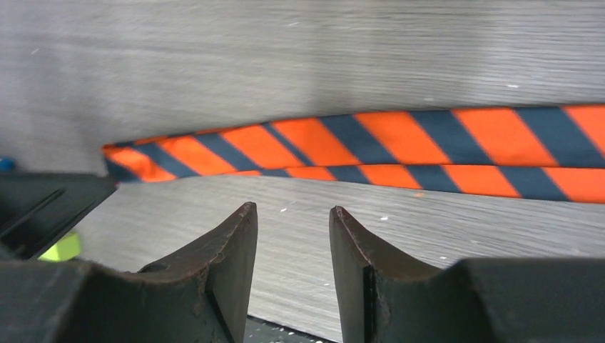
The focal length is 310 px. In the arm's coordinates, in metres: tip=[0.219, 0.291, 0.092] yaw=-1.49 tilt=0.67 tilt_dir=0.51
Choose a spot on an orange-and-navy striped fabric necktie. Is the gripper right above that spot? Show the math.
Orange-and-navy striped fabric necktie: at (524, 151)
Where the gripper would land: (326, 173)
Error right in the image ~ 0.116 m
Error up in the image ~ 0.024 m
Image right, in the arm's axes = (cos(yaw), sin(yaw)) = (cos(-1.49), sin(-1.49)) = (0.081, -0.997)
Image up, in the arm's axes = (-sin(yaw), cos(yaw)) = (0.997, 0.081)
Move = error right * image right + error up * image up = 0.116 * (0.081, -0.997) + 0.024 * (0.997, 0.081) = (0.033, -0.114) m
Goal = tip + move = (0.219, 0.291) + (0.033, -0.114) = (0.252, 0.177) m
Distance to move = sqrt(0.033**2 + (-0.114)**2) = 0.119 m
Lined up (within 0.02 m)? 0.119 >= 0.02, so no
